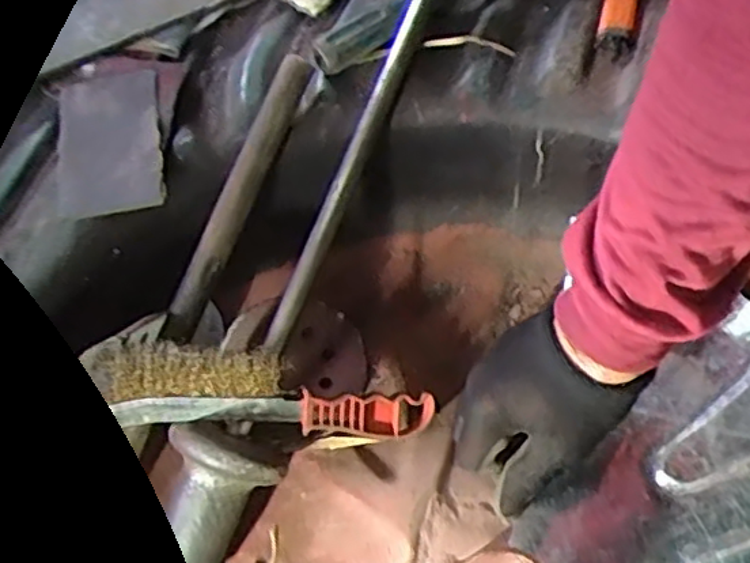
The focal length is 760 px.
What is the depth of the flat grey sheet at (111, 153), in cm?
54.2
